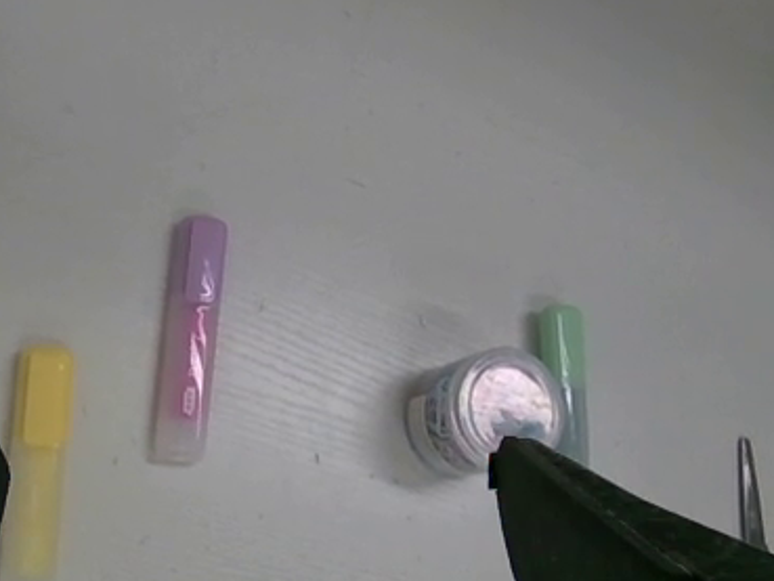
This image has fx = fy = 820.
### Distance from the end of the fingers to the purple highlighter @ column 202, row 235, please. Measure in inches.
10.2 in

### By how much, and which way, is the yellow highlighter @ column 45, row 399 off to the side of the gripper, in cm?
9.6 cm to the left

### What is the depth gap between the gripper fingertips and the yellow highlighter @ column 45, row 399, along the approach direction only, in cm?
13.2 cm

